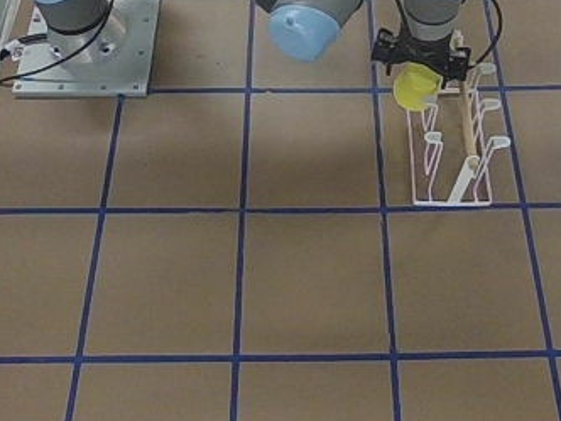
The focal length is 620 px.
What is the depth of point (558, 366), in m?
0.94
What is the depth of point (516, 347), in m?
0.95
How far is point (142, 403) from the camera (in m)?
0.92
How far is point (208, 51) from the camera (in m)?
1.23
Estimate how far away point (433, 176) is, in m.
1.09
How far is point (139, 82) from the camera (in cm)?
118.3
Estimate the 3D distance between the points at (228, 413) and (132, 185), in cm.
40.8
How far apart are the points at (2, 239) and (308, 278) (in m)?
0.51
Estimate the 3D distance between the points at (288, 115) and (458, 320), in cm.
45.7
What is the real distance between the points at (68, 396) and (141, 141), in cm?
42.7
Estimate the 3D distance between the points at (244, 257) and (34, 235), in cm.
35.4
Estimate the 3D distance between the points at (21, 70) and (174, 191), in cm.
39.9
